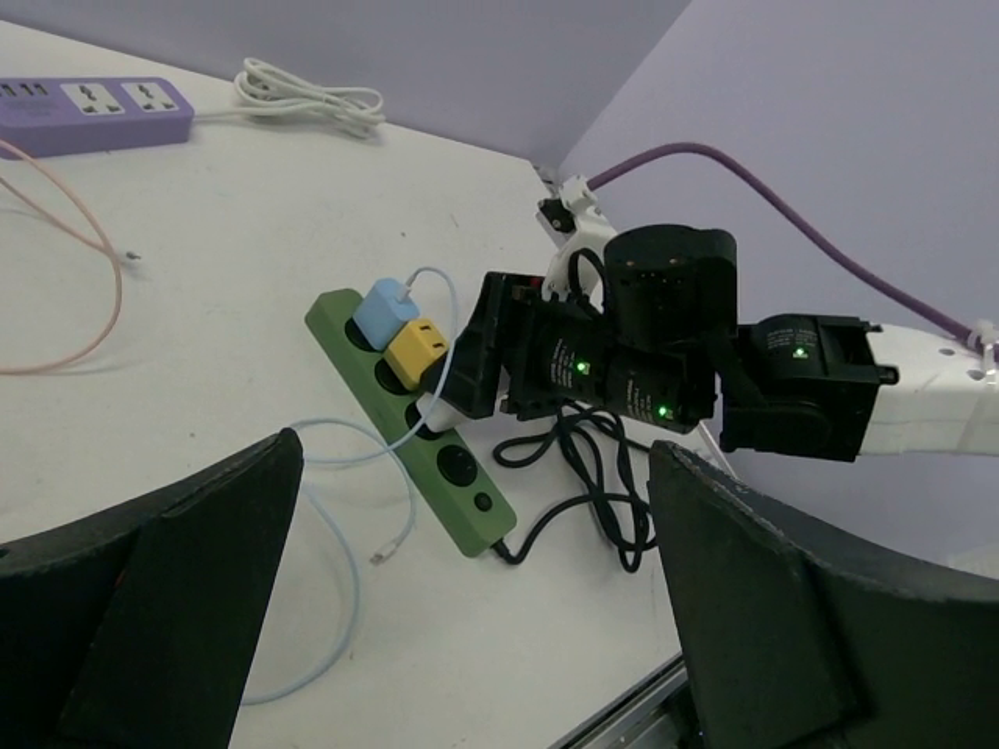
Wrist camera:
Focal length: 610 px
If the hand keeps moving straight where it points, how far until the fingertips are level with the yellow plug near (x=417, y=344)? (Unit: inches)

9.5 in

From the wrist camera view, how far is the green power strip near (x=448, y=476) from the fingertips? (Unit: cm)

33.2 cm

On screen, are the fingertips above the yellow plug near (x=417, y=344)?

no

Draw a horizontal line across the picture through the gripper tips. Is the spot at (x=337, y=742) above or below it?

below

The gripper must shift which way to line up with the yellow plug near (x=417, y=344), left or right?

left

